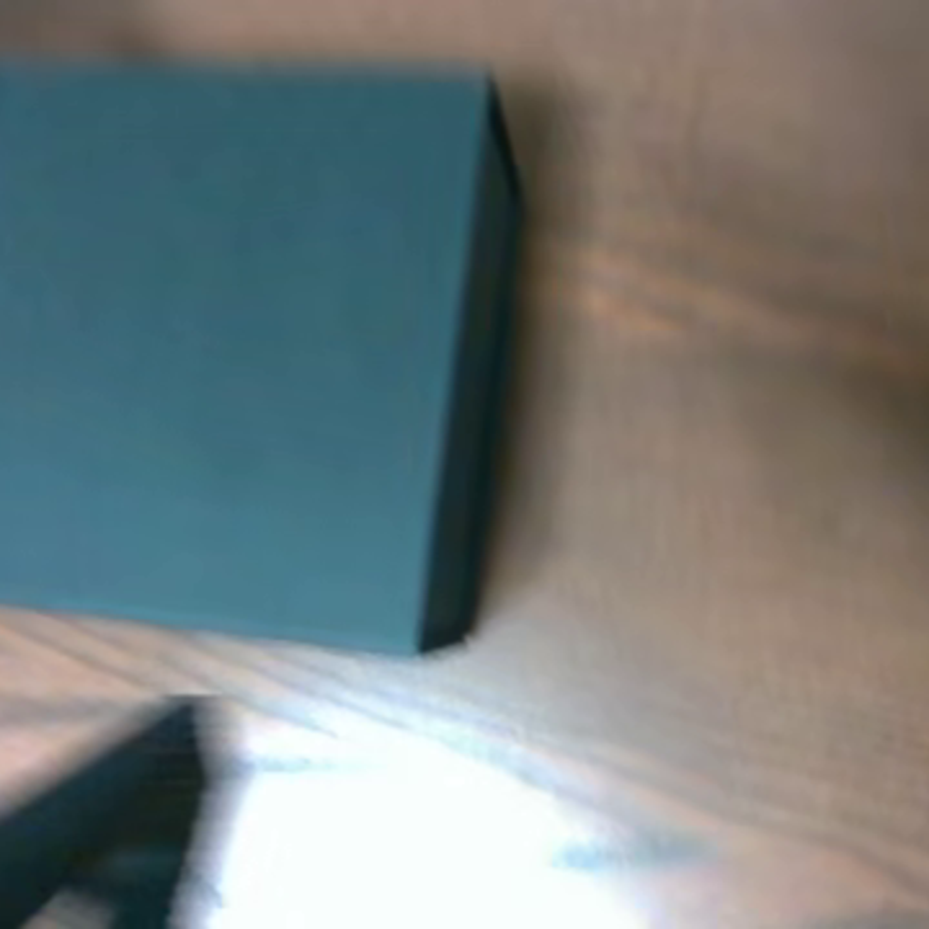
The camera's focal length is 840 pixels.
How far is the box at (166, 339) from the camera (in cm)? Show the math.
True span ≈ 17.5 cm
Opposite edges: (133, 617), (199, 69)
Apparent span = √((199 - 133)² + (617 - 69)²) = 552 px
Distance from the camera = focal length × true span / apparent span = 840 × 17.5 / 552 = 26.6 cm
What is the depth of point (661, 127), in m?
0.340
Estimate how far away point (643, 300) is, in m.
0.329
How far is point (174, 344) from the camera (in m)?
0.256
